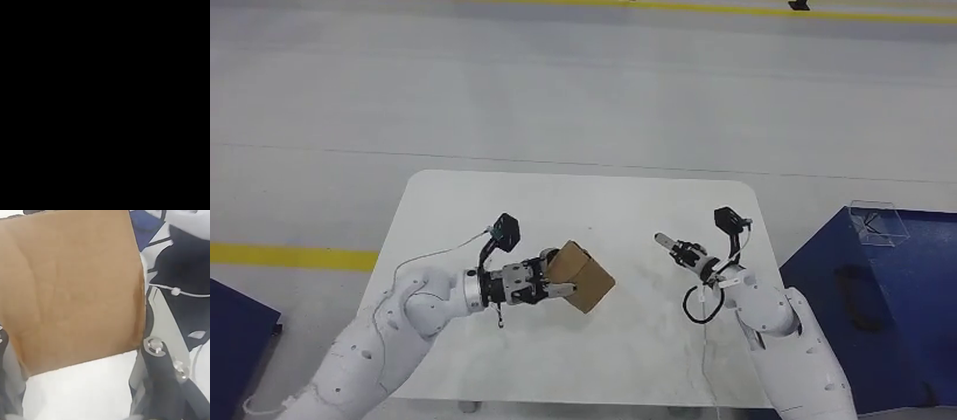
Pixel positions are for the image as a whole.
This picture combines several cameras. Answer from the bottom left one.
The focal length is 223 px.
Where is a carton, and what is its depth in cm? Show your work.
Pixel: (60, 288)
Edges: (48, 211), (86, 361)
Span in pixels = √((86 - 48)² + (361 - 211)²) = 155 px
Physical span ≈ 8.1 cm
Distance from the camera = focal length × physical span / span in pixels = 223 × 8.1 / 155 = 11.7 cm
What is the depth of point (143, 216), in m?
0.657
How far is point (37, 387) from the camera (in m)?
0.286
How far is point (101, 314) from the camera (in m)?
0.115
